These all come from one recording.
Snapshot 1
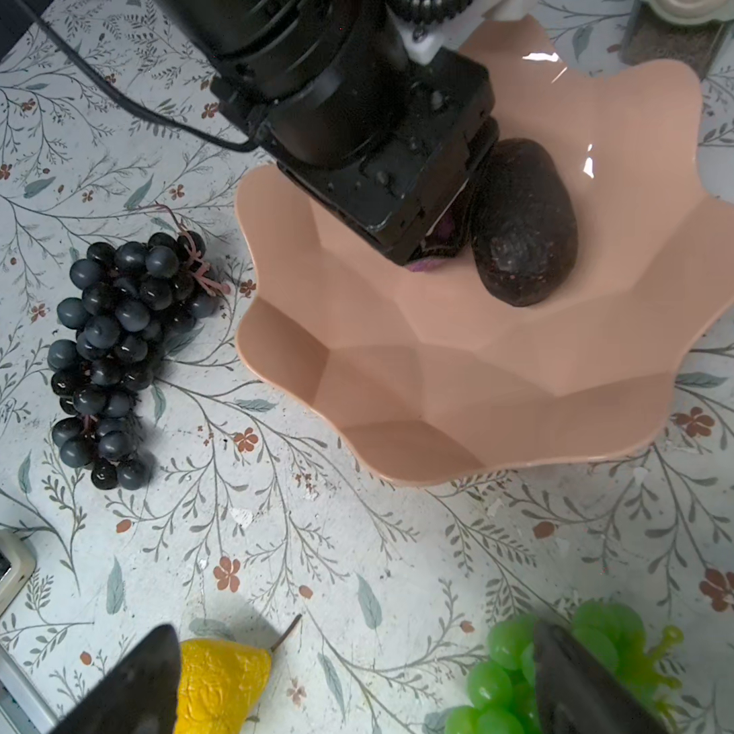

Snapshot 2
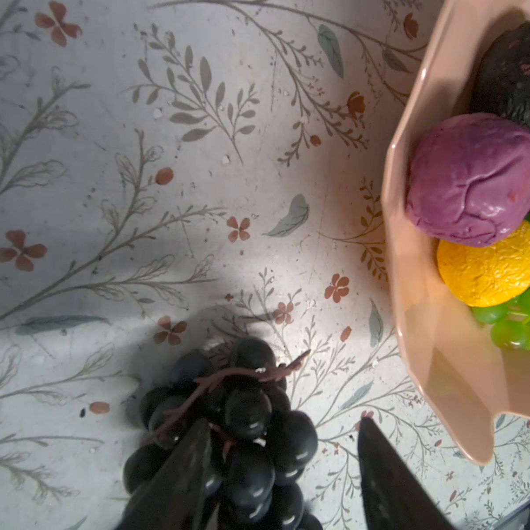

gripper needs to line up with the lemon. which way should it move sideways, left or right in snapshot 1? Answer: left
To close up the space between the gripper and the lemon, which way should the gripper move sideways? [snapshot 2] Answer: right
